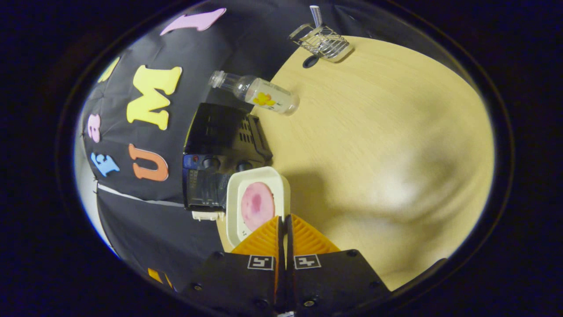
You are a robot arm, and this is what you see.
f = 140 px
How far do you reckon the bottle at (259, 95) is from the oven at (220, 145) in inches? Leave out the unit.
4.9
How far do you reckon pixel (250, 64) is from the plate at (235, 207) in inches? Leave out the unit.
20.6
How far do you reckon pixel (331, 179) is from pixel (323, 173) in inches? Leave out the unit.
0.7
How far do you reckon pixel (246, 94) is from pixel (237, 87) in inches? Leave out the unit.
0.9
How far do you reckon pixel (348, 221) is from pixel (265, 123) in inches? Leave out the unit.
12.6
So which is further, the oven at (220, 145) or pixel (323, 173)?
oven at (220, 145)
Along the viewing direction, how far away is pixel (348, 221) in inches? Leave out the unit.
6.2
